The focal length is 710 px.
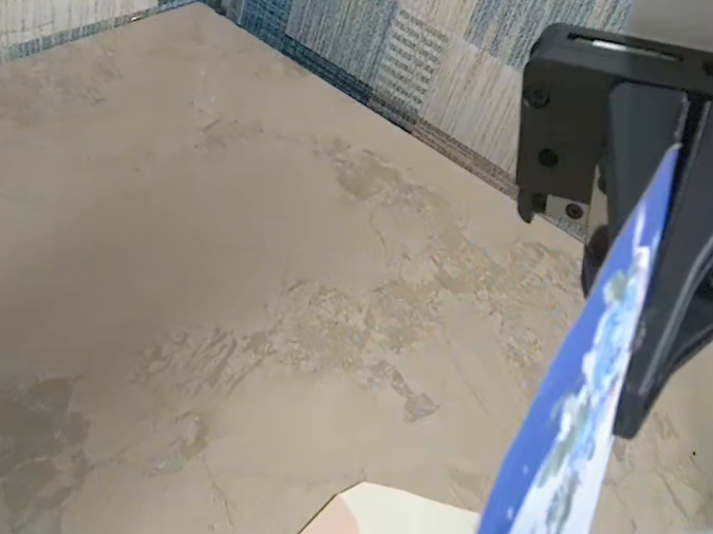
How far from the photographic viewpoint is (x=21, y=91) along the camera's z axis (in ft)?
2.115

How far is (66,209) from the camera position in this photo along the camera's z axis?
0.563 meters

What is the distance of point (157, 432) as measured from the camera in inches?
18.08

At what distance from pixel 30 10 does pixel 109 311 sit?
0.335 meters

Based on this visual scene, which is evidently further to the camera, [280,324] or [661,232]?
[280,324]

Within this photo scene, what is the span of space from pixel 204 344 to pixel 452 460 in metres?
0.187

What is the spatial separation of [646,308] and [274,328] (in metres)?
0.413

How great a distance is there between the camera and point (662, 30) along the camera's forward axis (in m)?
0.187

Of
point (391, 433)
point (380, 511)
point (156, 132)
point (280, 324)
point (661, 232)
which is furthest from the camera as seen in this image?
point (156, 132)

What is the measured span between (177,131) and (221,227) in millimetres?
121

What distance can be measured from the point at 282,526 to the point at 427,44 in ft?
1.789

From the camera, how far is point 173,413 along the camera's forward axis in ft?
1.545

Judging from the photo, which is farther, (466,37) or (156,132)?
(466,37)

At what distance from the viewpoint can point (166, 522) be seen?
1.387 ft

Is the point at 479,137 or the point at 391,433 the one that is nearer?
the point at 391,433

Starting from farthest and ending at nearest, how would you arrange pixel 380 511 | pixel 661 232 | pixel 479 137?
pixel 479 137
pixel 380 511
pixel 661 232

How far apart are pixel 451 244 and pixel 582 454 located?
56.0cm

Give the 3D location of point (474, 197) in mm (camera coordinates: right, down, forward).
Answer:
(128, -71, 742)

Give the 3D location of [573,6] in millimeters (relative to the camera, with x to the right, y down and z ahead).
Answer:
(226, -254, 697)

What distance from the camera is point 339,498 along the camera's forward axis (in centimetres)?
46.0

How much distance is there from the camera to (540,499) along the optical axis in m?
0.106

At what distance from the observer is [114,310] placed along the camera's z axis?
512 millimetres

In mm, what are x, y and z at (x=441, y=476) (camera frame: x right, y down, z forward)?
(60, 132, 493)
